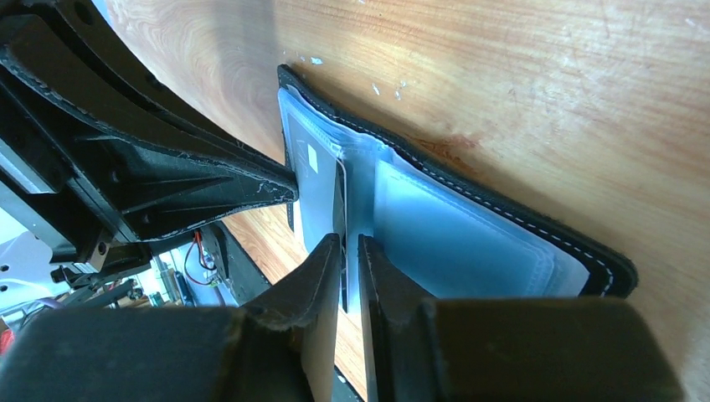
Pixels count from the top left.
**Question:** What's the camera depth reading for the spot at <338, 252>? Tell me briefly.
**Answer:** Looks like 5.5in.

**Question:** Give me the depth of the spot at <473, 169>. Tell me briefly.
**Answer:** The camera is 4.2in from the spot at <473, 169>.

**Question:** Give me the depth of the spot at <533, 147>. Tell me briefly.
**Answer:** Maybe 3.6in.

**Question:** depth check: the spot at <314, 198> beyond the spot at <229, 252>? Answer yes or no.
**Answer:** no

